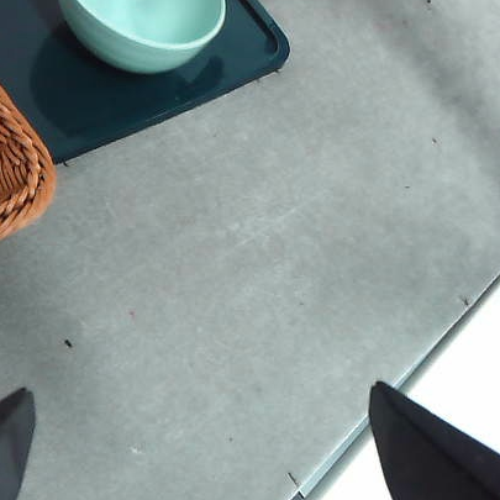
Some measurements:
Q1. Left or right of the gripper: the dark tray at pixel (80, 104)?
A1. left

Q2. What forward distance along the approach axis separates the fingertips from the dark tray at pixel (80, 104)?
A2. 30.4cm

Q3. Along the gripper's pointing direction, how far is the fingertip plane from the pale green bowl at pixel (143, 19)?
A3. 37.3cm

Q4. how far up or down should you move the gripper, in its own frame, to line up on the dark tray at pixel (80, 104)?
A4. up by 4.0cm

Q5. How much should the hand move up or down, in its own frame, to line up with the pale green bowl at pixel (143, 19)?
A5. up by 9.8cm

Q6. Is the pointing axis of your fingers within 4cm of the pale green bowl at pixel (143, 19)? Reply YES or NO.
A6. NO

